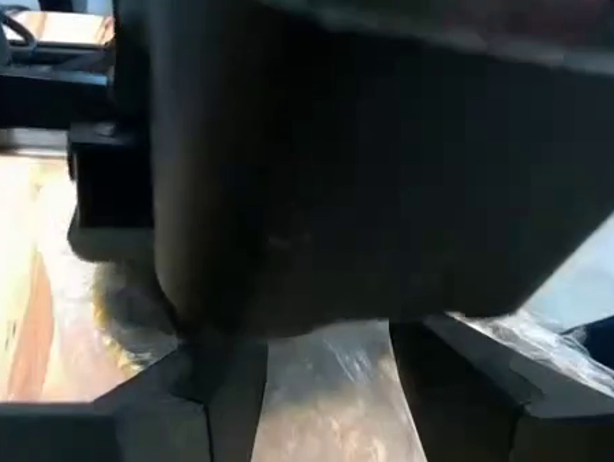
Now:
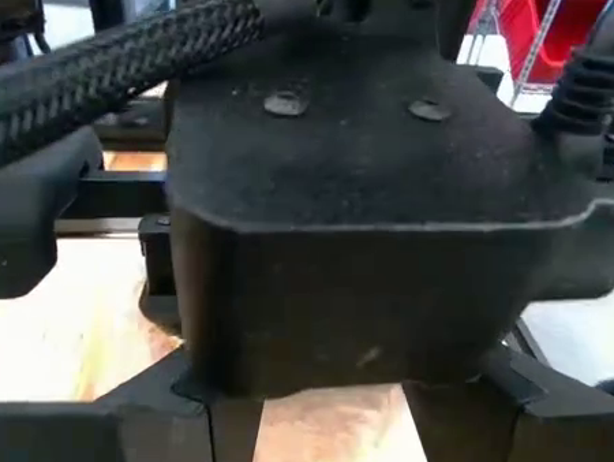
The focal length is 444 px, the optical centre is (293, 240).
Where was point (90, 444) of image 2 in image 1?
on the gripper
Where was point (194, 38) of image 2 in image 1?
moved
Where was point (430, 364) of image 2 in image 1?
on the gripper
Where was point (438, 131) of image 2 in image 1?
moved
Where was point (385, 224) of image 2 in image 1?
moved
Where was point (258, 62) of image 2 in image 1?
moved
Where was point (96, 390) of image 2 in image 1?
[4, 392]
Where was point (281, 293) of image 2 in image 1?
on the gripper
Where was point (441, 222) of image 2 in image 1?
moved
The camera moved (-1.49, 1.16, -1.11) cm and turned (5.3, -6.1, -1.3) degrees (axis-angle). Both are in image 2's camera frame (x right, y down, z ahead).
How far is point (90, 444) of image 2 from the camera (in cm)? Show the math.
In image 1: it moves with the camera, so can't triangulate
Depth: about 3.4 cm
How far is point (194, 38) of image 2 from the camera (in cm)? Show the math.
In image 1: it moved, so can't triangulate
Depth: about 6.4 cm
